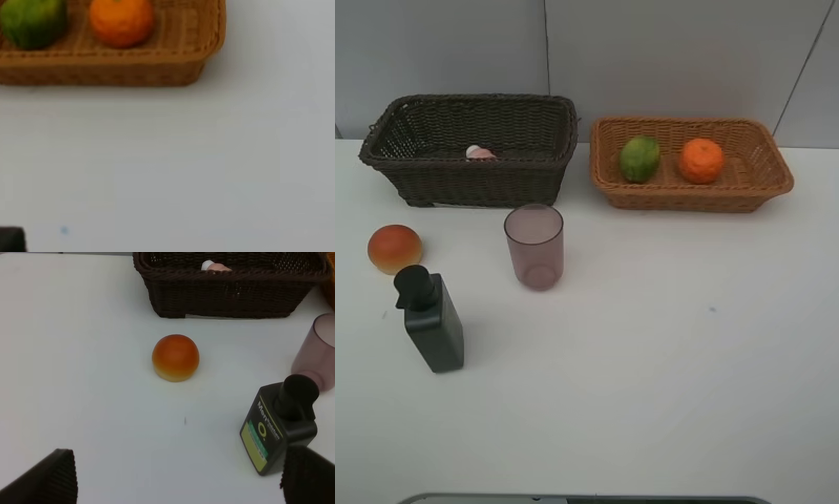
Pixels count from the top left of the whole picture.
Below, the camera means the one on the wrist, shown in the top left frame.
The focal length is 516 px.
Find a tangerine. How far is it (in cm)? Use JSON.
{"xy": [121, 14], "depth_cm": 56.4}
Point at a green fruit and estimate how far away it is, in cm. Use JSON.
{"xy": [33, 16], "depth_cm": 56.7}
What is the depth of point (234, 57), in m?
0.592
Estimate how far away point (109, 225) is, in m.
0.444
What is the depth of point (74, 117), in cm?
54.0
